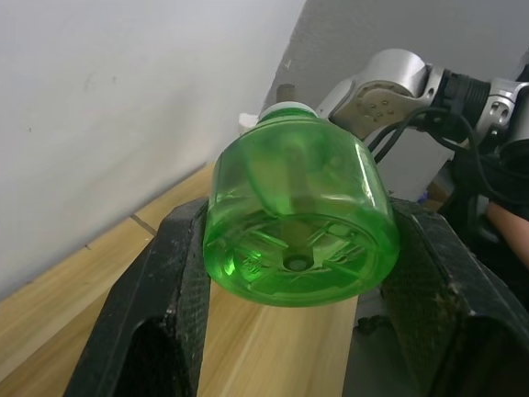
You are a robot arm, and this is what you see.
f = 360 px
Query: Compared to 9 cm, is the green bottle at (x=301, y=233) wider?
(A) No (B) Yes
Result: A
